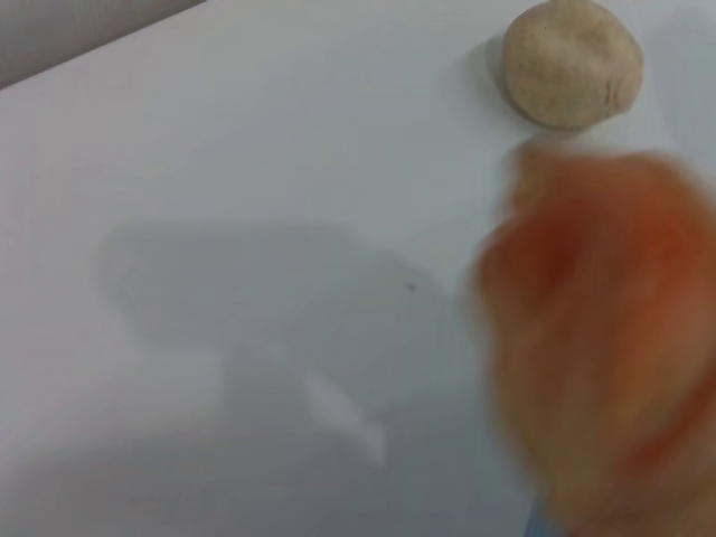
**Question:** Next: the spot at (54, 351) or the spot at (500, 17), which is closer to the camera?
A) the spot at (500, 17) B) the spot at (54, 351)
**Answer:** B) the spot at (54, 351)

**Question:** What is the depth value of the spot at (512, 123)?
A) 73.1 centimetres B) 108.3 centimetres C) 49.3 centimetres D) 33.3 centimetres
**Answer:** D) 33.3 centimetres

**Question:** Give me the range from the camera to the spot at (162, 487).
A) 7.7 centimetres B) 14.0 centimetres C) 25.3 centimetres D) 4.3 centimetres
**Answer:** C) 25.3 centimetres

